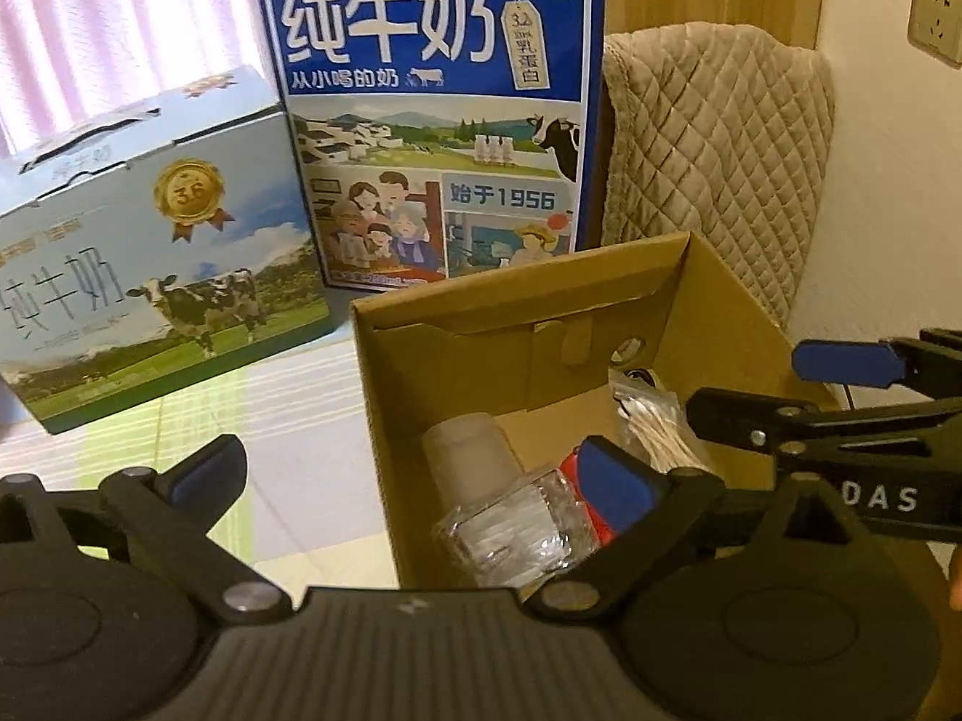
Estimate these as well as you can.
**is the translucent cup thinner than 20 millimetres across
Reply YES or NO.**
NO

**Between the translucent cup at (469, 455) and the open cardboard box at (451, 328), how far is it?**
82 millimetres

